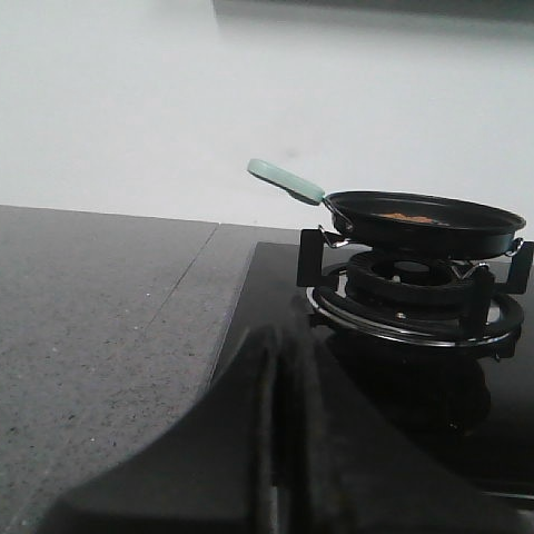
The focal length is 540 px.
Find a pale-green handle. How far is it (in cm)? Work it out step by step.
Pixel: (283, 179)
Edges: (248, 163), (323, 200)
Size in pixels = √((323 − 248)² + (200 − 163)²) = 84 px
Physical size ≈ 6.3 cm
Distance = focal length × physical size / size in pixels = 540 × 6.3 / 84 = 40.5 cm
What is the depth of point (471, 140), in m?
0.704
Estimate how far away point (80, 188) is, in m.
0.738
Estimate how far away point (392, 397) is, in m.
0.329
